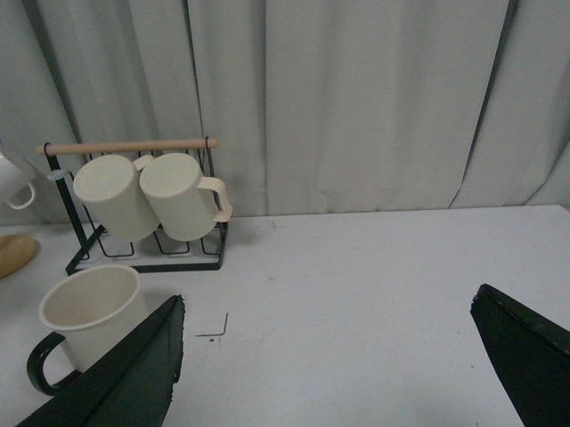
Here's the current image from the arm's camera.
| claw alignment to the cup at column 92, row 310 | 9.0in to the left, 8.8in down |
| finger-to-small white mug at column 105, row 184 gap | 15.7in |
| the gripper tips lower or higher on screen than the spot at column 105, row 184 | lower |
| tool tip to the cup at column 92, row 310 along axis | 8.6in |
